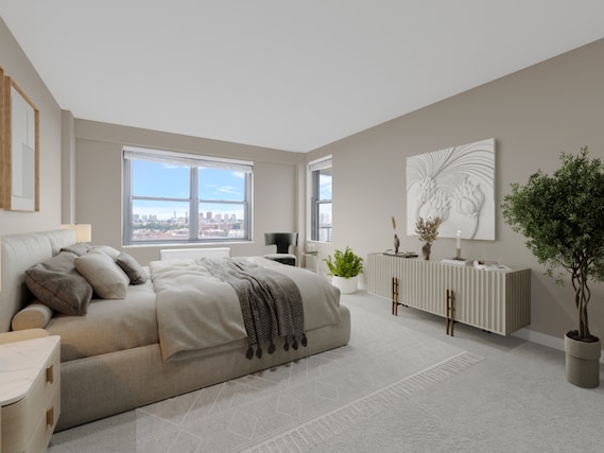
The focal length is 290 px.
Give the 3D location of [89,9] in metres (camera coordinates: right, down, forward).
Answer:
(-1.54, -1.59, 2.16)

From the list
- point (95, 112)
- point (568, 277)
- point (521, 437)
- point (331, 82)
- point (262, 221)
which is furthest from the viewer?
point (262, 221)

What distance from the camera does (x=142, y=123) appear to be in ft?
15.3

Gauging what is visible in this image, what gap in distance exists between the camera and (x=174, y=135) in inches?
202

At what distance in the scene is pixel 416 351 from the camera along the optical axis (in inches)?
104

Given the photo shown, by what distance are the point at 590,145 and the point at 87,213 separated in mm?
6287

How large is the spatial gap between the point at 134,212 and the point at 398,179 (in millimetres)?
4488

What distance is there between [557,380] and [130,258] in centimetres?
374

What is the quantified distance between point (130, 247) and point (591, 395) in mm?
5740

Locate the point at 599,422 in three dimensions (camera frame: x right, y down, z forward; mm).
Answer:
(1774, 1170, 1703)

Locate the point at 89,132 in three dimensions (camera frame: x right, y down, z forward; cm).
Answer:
(-325, -145, 456)

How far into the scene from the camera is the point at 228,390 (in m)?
2.07

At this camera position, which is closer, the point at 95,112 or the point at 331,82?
the point at 331,82

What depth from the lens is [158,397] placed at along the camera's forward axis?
193 centimetres

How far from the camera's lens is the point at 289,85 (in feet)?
10.8

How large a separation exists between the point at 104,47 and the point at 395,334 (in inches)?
153

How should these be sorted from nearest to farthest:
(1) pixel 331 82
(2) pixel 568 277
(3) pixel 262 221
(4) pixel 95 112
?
(2) pixel 568 277
(1) pixel 331 82
(4) pixel 95 112
(3) pixel 262 221

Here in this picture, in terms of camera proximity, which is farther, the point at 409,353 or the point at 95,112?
the point at 95,112

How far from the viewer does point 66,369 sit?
65.3 inches

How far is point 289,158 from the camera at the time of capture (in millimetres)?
6347

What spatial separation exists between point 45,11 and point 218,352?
2821 millimetres

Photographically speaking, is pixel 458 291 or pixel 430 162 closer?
pixel 458 291

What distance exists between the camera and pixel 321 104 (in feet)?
12.6
